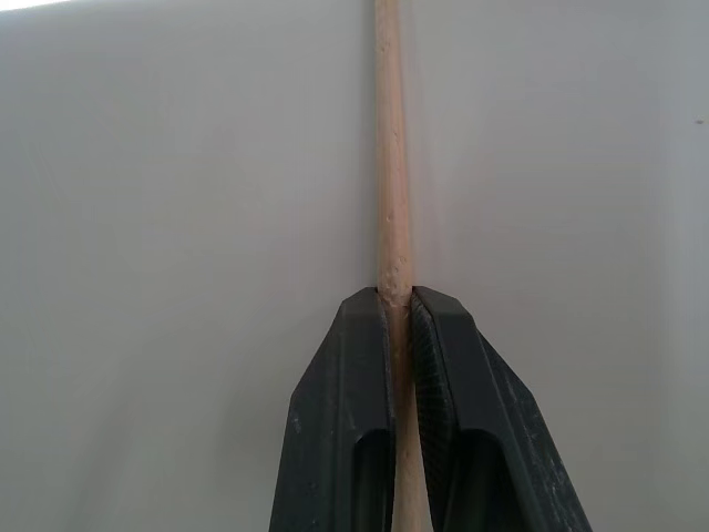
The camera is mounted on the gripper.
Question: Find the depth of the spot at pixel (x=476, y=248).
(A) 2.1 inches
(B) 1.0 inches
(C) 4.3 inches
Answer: C

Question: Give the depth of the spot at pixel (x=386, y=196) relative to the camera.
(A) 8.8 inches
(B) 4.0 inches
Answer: B

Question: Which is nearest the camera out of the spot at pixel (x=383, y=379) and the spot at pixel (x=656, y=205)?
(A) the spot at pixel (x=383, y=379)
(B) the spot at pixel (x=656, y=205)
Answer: A

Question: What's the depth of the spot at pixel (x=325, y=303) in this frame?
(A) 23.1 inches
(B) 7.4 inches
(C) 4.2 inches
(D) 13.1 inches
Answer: C

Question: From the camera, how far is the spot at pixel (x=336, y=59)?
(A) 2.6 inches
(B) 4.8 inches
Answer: B

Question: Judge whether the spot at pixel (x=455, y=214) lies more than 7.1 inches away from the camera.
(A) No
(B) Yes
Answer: A

